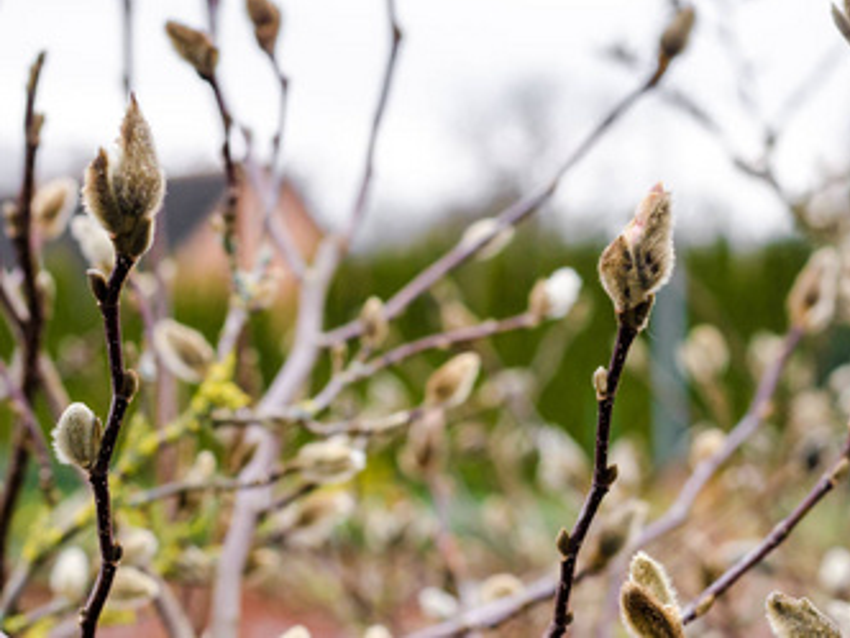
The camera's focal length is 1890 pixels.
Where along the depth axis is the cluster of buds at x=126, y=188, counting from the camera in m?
0.43 m.
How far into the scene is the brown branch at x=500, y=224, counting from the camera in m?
0.66 m.
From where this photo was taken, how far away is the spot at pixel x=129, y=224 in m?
0.43 m.
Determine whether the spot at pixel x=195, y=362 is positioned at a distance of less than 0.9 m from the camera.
Yes.
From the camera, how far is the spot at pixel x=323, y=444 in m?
0.58 m.
